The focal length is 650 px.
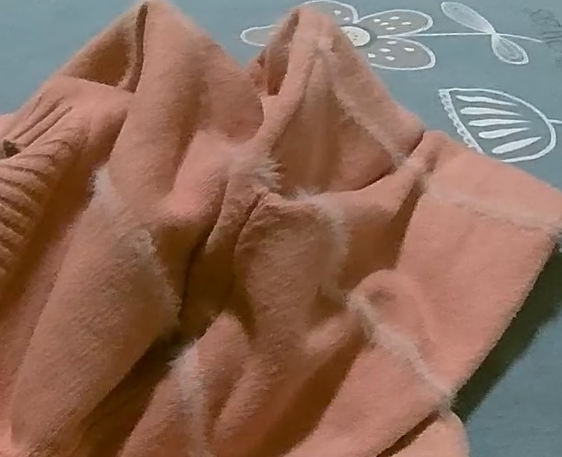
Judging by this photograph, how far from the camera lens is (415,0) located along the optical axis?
0.634 meters

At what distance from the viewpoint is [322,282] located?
0.883 ft

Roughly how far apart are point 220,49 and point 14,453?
0.221 m

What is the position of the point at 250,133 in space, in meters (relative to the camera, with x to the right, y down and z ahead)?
(-0.015, -0.048, 0.325)

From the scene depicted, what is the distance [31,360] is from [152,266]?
0.061 meters

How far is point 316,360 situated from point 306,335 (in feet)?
0.039

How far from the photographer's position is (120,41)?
35.8 centimetres

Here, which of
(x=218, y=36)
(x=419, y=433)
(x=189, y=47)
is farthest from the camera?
(x=218, y=36)

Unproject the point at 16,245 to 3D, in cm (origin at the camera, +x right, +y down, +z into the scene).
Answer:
(-11.6, 0.3, 27.0)

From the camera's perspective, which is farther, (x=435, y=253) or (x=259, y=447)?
(x=435, y=253)

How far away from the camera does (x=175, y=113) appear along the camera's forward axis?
29.2 centimetres

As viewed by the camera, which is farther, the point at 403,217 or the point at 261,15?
the point at 261,15

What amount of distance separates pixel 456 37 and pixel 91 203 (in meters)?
0.412

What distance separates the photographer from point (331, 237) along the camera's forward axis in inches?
10.57

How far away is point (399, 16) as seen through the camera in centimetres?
60.1

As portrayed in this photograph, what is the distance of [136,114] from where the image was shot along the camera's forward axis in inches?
11.30

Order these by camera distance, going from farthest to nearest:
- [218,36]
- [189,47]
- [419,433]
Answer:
[218,36] → [189,47] → [419,433]

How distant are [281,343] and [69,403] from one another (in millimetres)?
88

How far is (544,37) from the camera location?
0.571m

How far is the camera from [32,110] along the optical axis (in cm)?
31.6

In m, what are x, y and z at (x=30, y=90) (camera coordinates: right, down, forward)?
(-0.220, -0.132, 0.543)

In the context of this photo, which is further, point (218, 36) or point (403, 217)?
point (218, 36)
